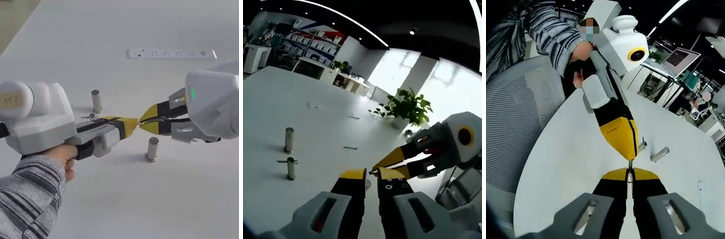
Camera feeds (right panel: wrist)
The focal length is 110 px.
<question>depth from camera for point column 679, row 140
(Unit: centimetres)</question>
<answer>38.8 cm</answer>
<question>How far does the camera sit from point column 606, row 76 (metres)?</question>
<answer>0.111 m</answer>
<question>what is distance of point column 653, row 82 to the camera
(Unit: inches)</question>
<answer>93.6 in</answer>
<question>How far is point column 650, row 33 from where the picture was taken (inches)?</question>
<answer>122.1 in</answer>
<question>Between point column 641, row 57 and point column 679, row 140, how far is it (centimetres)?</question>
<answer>42.7 cm</answer>
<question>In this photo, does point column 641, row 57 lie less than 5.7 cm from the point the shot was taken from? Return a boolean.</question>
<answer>false</answer>
